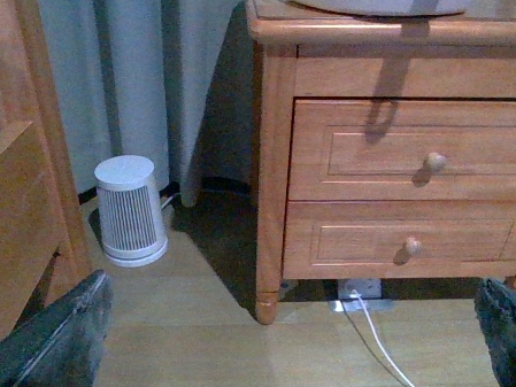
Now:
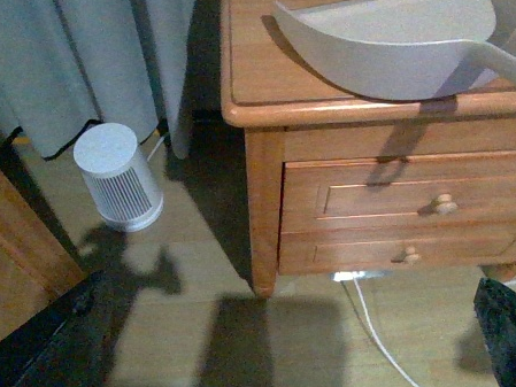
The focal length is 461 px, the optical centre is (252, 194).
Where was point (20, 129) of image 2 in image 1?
hidden
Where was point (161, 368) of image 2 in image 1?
out of view
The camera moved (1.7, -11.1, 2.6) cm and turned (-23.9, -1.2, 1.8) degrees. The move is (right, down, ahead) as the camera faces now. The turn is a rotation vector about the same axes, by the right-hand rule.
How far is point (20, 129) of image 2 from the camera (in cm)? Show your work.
Match in image 1: hidden, so can't triangulate
Estimated depth ≈ 93.0 cm
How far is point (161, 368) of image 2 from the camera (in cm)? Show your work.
Match in image 1: out of view, so can't triangulate
Estimated depth ≈ 72.8 cm
